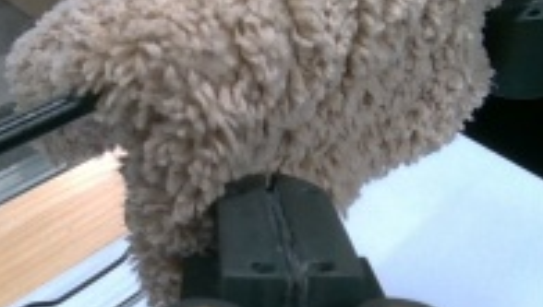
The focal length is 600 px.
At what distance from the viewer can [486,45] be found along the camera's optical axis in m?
0.16

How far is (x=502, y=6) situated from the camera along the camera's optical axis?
0.16 meters

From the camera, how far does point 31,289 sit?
0.38 meters

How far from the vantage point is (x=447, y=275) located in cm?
41.9

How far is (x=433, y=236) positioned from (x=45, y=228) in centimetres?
28.0

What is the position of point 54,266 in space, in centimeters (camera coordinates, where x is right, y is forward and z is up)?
(-14.9, 39.3, -7.7)

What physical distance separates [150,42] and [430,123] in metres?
0.09

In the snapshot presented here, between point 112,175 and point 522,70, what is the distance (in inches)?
14.39

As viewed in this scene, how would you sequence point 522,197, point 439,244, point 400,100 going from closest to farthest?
point 400,100, point 439,244, point 522,197

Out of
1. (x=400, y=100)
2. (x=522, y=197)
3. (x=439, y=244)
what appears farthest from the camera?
(x=522, y=197)

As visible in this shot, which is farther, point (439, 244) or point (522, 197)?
point (522, 197)

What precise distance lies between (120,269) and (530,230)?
0.30m

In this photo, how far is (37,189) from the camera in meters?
0.45

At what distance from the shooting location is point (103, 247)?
0.39 metres

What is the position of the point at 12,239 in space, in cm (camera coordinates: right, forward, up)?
(-18.4, 40.6, -6.1)

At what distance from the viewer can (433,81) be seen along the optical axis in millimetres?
153

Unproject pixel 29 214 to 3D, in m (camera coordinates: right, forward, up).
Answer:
(-0.179, 0.426, -0.045)

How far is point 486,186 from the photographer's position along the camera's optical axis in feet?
1.63

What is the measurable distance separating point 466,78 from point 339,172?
1.75 inches

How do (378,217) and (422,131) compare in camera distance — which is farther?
(378,217)

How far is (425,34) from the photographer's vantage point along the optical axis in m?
0.14

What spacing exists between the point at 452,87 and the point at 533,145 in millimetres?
1278

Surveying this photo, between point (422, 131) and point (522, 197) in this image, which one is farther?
point (522, 197)
